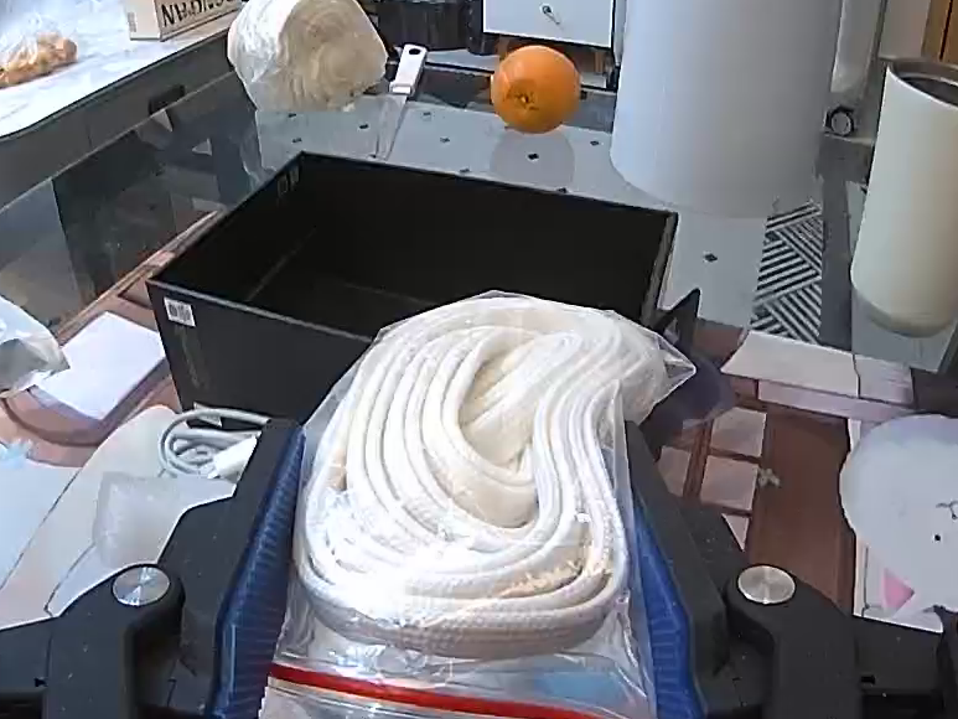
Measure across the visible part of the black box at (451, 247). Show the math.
Physical size ≈ 19.1 cm
Endpoints: (157, 325), (620, 203)
Apparent size = √((620 - 157)² + (325 - 203)²) = 479 px
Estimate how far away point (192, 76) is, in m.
1.09
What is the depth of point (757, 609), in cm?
7.1
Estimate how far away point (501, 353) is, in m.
0.13
